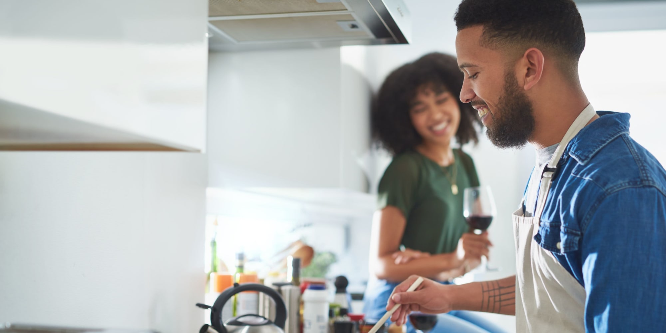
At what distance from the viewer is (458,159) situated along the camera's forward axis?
7.74 feet

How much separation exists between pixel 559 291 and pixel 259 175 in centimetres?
92

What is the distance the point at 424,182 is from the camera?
2092 millimetres

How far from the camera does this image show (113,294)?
1115 mm

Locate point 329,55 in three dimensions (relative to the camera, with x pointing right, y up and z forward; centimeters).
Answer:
(-1, 31, 158)

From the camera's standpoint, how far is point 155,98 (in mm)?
643

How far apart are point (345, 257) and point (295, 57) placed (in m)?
1.92

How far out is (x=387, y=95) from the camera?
2.24m

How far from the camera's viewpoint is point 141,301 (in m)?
1.20

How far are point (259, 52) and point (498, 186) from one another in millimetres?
1875

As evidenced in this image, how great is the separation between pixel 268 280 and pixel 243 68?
68cm

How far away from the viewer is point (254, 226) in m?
2.46

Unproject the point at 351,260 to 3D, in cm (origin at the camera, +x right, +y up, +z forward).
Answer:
(11, -55, 334)

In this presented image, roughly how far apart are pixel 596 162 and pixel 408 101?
4.73 feet

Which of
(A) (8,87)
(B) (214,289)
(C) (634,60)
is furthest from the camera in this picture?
(C) (634,60)

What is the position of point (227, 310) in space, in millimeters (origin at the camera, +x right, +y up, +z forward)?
(-298, -407, 1599)

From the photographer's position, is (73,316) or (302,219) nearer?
(73,316)

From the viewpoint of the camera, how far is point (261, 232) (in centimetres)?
254

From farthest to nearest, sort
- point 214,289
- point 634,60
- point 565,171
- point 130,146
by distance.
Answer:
point 634,60
point 214,289
point 565,171
point 130,146

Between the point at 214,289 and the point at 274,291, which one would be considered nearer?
the point at 274,291

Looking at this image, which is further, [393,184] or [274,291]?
[393,184]

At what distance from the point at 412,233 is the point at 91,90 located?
167cm

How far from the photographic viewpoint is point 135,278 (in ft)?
3.87
